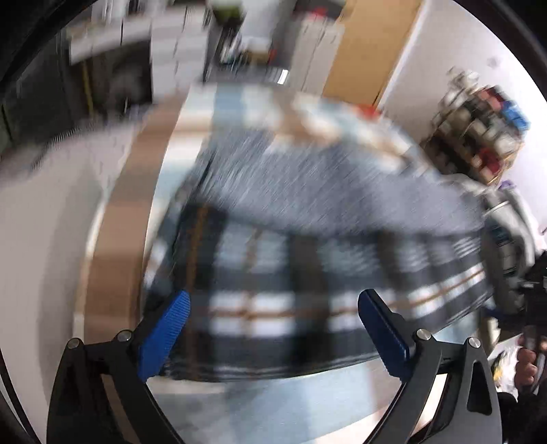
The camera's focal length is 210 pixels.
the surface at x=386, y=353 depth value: 66 mm
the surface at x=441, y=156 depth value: 1151 mm
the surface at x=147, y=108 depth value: 1066 mm
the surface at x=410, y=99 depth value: 1473 mm
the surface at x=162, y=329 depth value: 79 mm
